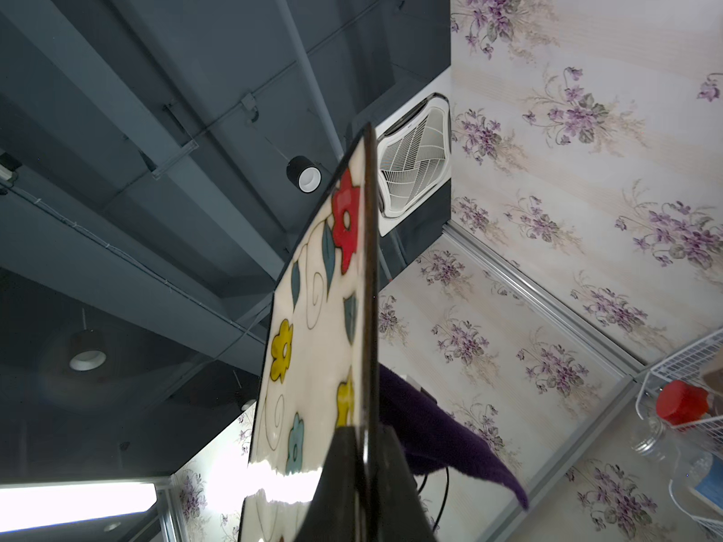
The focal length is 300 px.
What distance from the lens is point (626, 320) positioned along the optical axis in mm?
614

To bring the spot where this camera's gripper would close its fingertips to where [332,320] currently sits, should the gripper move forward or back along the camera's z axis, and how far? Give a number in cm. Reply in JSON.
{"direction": "forward", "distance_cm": 3.5}

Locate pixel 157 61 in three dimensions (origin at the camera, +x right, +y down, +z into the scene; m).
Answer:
(-1.209, -1.153, 1.778)

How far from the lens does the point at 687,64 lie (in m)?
0.327

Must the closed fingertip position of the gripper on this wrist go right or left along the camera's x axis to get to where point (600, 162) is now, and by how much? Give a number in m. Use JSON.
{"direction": "right", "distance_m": 0.366}

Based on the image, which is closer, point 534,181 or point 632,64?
point 632,64

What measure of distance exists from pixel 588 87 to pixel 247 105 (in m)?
2.247

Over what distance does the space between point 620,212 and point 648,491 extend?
19.75 inches

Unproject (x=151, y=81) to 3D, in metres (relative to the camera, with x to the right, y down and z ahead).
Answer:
(-1.265, -1.062, 1.809)

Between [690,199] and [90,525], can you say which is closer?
[690,199]

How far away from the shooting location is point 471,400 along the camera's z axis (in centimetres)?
72.4

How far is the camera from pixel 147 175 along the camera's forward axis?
1.999m

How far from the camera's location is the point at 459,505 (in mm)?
641

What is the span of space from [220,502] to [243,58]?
227.9 cm

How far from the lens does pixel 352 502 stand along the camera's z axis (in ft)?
0.222

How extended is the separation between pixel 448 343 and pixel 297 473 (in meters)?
0.710

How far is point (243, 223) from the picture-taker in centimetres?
211.5

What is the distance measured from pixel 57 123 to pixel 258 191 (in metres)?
1.212

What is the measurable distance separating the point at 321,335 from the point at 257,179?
8.566 ft

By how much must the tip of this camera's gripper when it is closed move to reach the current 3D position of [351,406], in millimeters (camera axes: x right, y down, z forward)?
(-3, -10, 1)

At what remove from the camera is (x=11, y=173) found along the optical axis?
4.478ft

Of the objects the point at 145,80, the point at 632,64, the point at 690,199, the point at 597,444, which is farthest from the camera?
the point at 145,80

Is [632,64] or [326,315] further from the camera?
[632,64]

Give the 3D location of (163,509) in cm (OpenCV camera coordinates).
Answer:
(-49.4, 55.5, 75.7)

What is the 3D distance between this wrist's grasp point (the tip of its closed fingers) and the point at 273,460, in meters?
0.117

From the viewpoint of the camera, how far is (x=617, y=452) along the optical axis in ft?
2.017

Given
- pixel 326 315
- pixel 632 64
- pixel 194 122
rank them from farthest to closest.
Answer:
pixel 194 122
pixel 632 64
pixel 326 315
